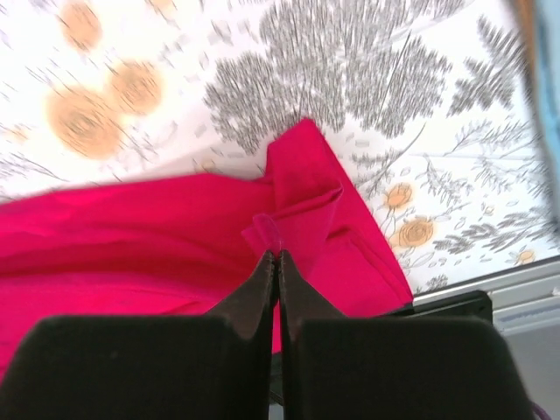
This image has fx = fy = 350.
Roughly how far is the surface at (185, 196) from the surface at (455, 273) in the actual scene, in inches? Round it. My estimate is 9in.
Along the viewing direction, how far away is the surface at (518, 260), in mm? About 290mm from the camera.
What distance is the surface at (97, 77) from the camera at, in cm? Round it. Somewhere near 20cm.
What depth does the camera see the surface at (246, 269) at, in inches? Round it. The camera is 11in from the surface at (246, 269).
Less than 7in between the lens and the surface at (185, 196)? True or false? false
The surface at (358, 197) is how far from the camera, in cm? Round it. Looks like 24cm.
